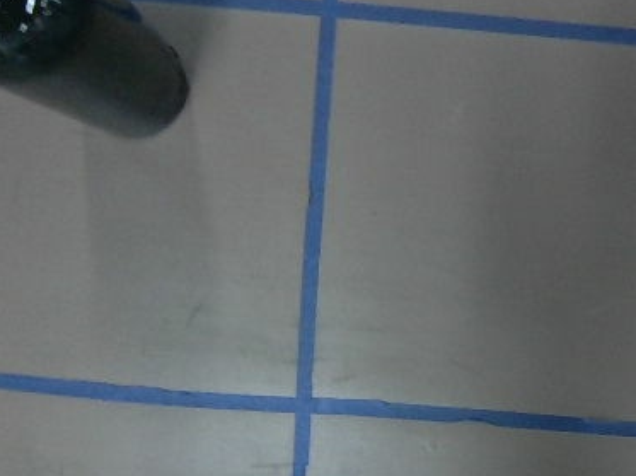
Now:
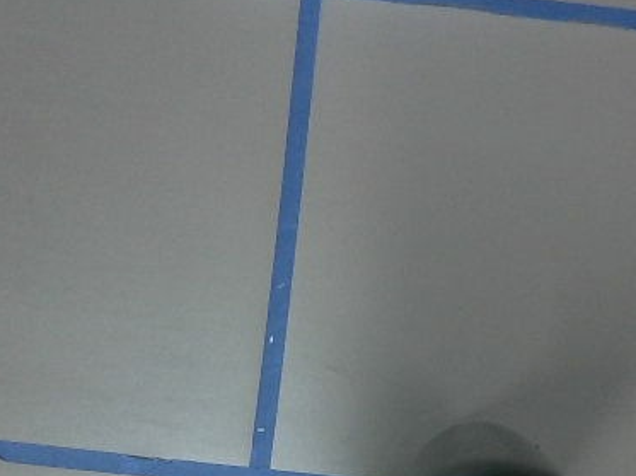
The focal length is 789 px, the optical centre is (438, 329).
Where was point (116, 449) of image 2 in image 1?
[576, 414]
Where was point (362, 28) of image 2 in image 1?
out of view
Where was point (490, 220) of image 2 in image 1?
out of view
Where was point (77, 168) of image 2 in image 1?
[543, 198]
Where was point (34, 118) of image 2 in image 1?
[509, 160]
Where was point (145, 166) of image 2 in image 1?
[595, 195]
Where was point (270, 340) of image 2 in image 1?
out of view
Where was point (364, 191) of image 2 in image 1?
out of view
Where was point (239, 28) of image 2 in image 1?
out of view
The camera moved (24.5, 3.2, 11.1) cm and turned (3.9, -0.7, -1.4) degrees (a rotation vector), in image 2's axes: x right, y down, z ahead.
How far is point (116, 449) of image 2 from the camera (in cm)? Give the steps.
Match in image 1: (576, 414)
Lens distortion: small
Corrected for the turn = (576, 414) rotated by (-3.9, 0.7, 1.4) degrees = (585, 473)
Parallax in x = 585 − 116 = 469 px
Pixels from centre = 585 − 438 = 147 px
Depth = (focal length × move right − pixels from centre × move ahead) / parallax = (789 × 24.5 − 147 × 11.1) / 469 = (19330.5 − 1631.7) / 469 = 17698.8 / 469 = 37.7 cm
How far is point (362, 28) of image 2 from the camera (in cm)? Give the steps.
Match in image 1: out of view, so can't triangulate
Depth by eye ≈ 38.0 cm
